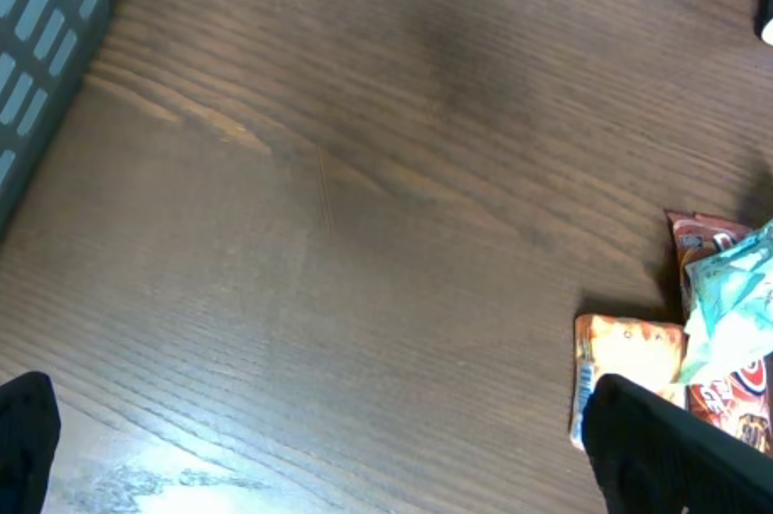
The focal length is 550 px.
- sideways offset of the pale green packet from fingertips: right: 23.2 centimeters
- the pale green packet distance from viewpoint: 28.8 centimeters
